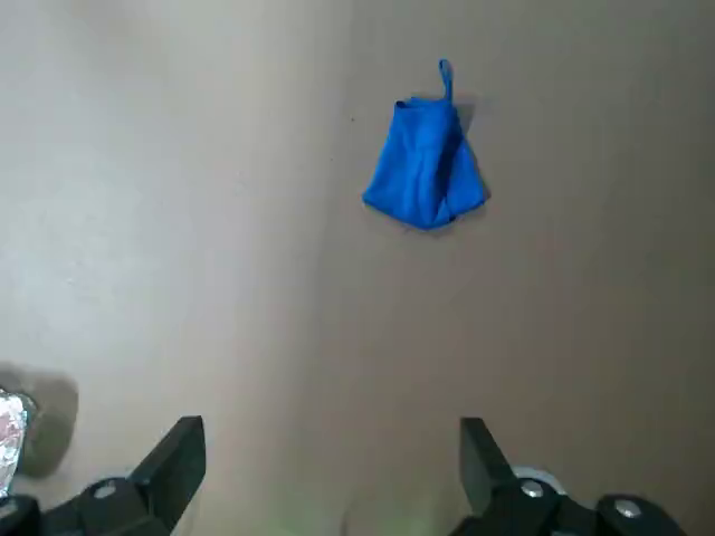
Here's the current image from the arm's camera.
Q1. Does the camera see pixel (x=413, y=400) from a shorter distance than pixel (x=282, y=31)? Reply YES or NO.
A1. NO.

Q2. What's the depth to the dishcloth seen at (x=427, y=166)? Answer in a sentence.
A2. It's about 21.2 in away.

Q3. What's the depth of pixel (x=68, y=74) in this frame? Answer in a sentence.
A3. Pixel (x=68, y=74) sits about 20.4 in away.

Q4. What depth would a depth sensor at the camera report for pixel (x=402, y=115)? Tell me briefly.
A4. Roughly 20.9 in.

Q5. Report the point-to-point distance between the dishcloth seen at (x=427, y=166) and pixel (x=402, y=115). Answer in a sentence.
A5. The distance is about 2.7 in.

